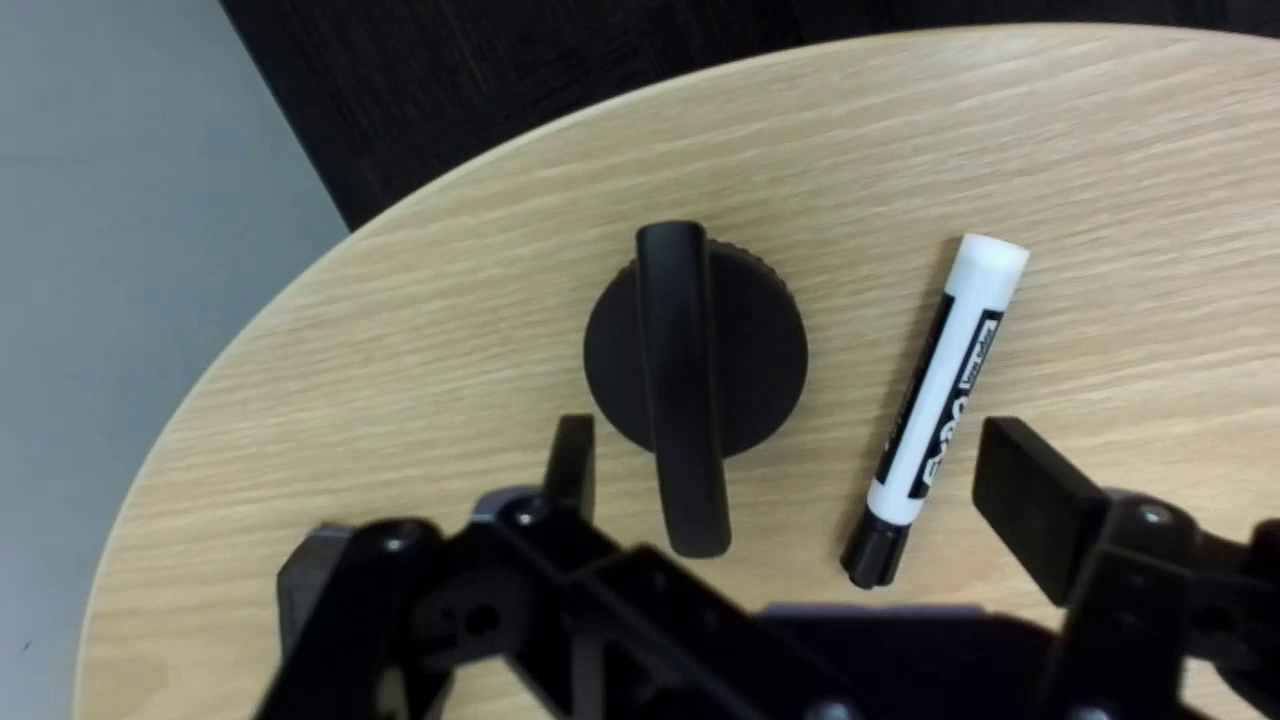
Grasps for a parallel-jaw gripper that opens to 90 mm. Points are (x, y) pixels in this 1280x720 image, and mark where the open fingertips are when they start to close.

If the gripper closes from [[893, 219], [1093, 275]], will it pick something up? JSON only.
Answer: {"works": false, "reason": "off_balance"}

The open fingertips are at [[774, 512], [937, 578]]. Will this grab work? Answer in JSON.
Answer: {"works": false, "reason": "off_balance"}

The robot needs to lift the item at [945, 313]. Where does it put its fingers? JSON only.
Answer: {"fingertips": [[859, 400], [978, 432]]}

